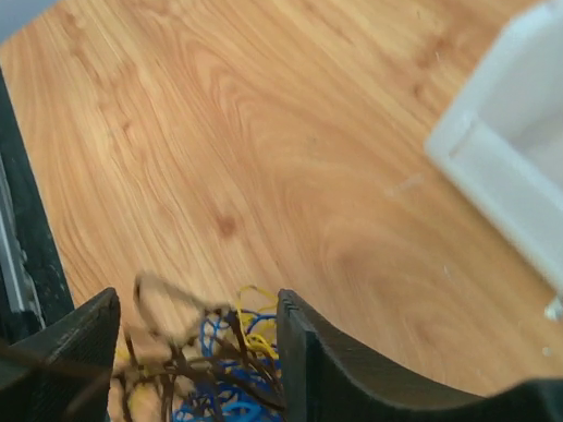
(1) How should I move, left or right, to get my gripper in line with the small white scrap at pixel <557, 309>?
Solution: Right.
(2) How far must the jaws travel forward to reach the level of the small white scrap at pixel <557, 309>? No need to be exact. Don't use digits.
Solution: Three centimetres.
